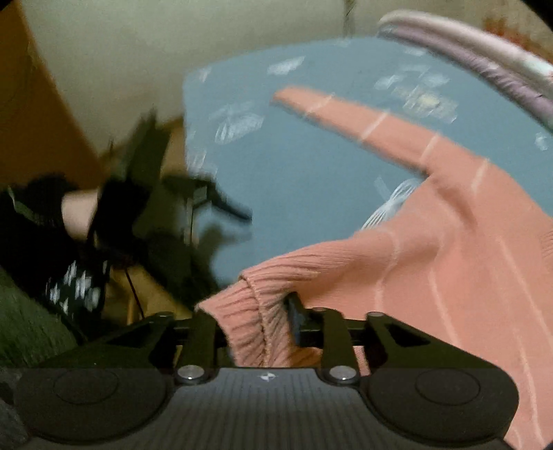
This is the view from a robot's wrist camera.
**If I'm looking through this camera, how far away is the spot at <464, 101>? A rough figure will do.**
0.44 m

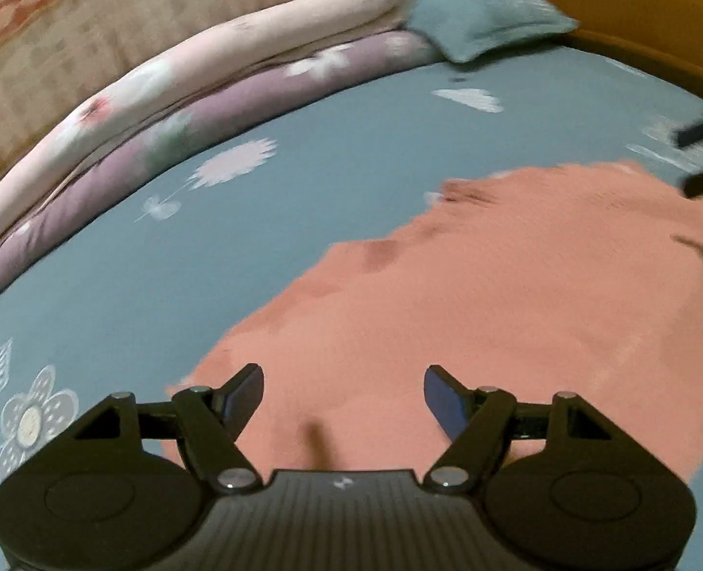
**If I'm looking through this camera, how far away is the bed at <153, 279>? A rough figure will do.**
0.36 m

